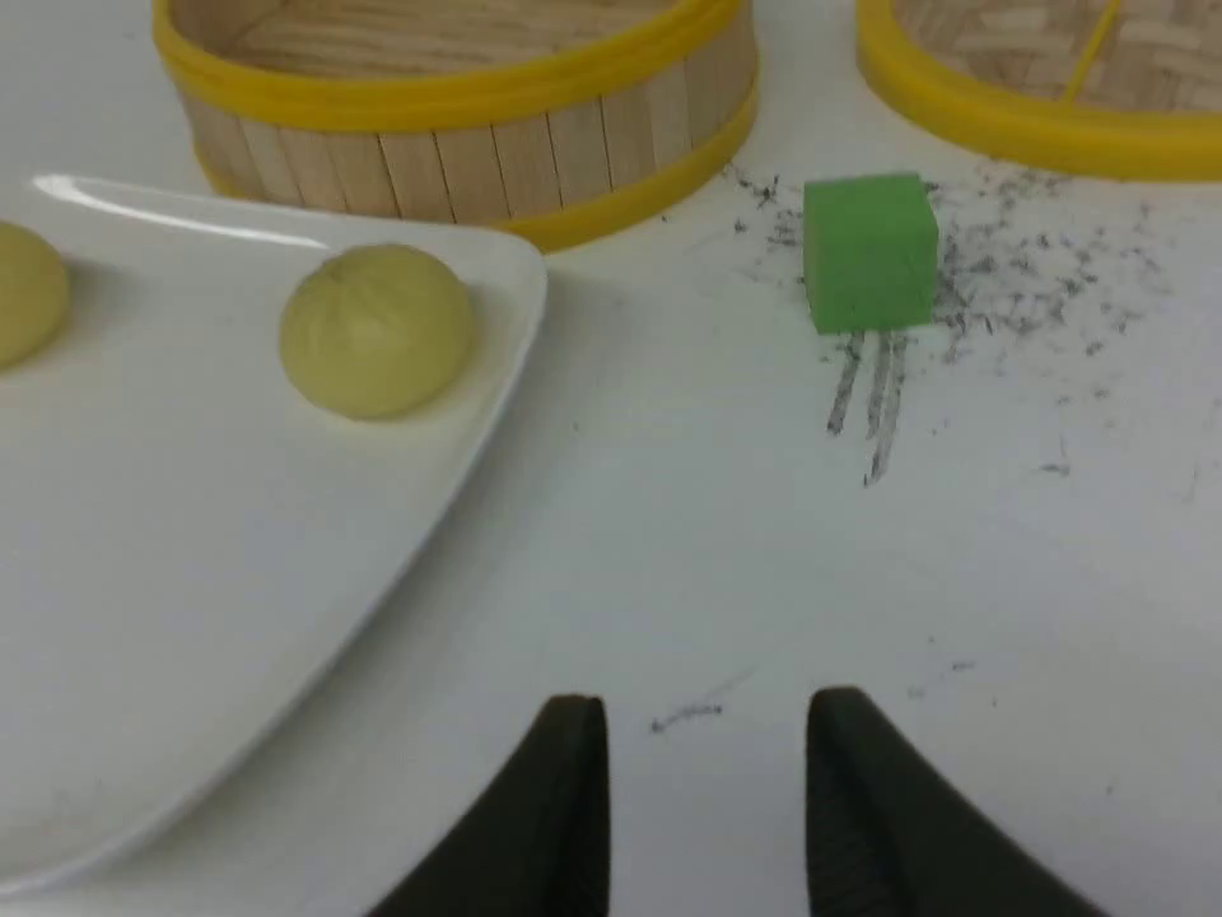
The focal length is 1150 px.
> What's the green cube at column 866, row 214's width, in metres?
About 0.039 metres
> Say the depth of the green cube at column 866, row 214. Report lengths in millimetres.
About 335 millimetres
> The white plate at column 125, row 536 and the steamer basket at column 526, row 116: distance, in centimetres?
About 17.2 centimetres
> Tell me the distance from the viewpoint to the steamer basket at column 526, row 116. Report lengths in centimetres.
About 36.2 centimetres
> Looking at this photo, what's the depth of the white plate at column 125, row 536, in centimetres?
About 31.0 centimetres
